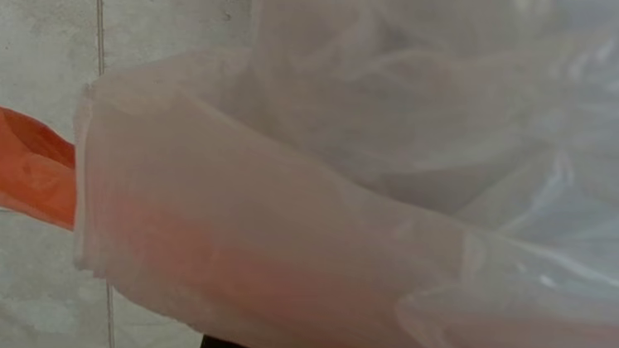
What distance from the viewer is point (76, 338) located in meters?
0.407

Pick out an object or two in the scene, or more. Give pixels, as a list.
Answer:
- bag (425,164)

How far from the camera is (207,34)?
31.8 centimetres

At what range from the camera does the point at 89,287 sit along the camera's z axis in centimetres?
38.9

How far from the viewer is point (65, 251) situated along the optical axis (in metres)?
0.370

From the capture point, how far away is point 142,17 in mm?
307

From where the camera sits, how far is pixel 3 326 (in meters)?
0.391

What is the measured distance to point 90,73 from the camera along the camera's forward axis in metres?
0.316
